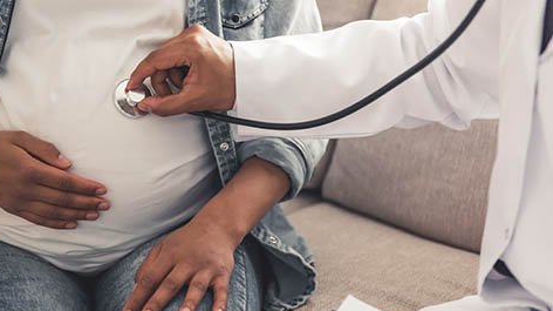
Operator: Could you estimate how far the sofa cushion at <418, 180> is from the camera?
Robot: 158 centimeters
